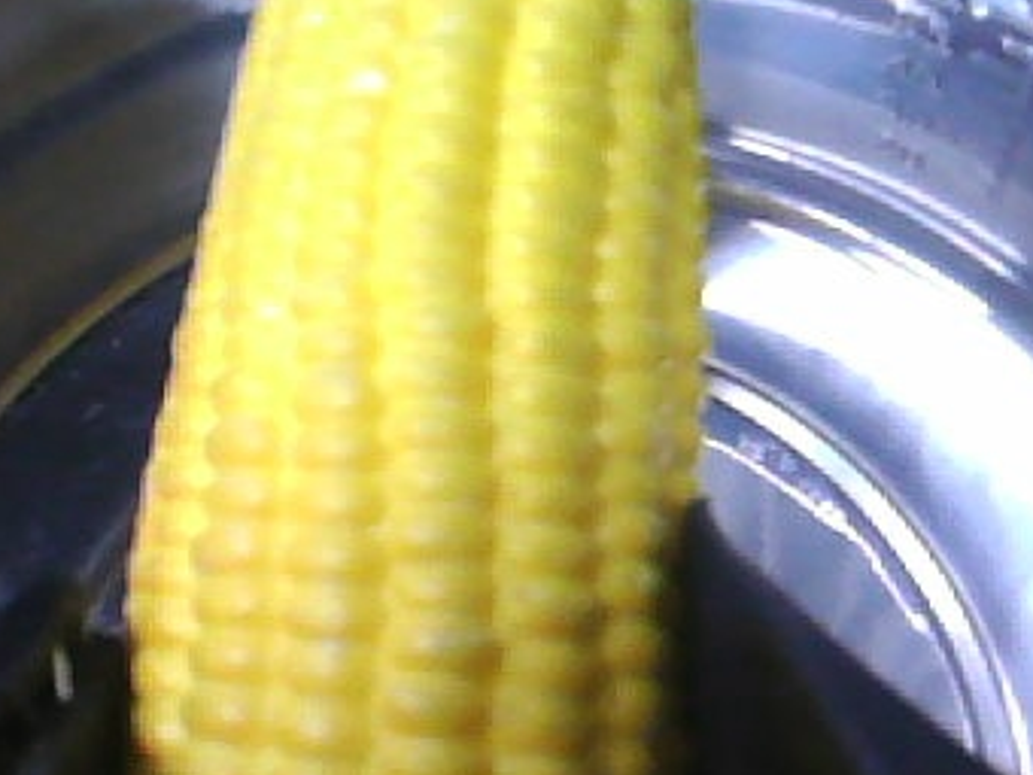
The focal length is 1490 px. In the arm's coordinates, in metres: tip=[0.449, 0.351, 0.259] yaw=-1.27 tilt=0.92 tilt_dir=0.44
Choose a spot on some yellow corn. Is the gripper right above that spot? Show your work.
Yellow corn: pixel (432, 402)
Spot straight below the gripper: (400, 683)
Gap right in the picture ≈ 0.007 m
Gap up in the picture ≈ 0.010 m
Picture right, in the arm's axes = (cos(yaw), sin(yaw)) = (cos(-1.27), sin(-1.27)) = (0.296, -0.955)
Picture up, in the arm's axes = (-sin(yaw), cos(yaw)) = (0.955, 0.296)
Move = gap right × picture right + gap up × picture up = 0.007 × (0.296, -0.955) + 0.010 × (0.955, 0.296) = (0.012, -0.004) m
Goal = tip + move = (0.449, 0.351) + (0.012, -0.004) = (0.461, 0.347) m
Distance to move = √(0.012² + (-0.004)²) = 0.013 m
Lined up (within 0.02 m)? 0.013 < 0.02, so yes
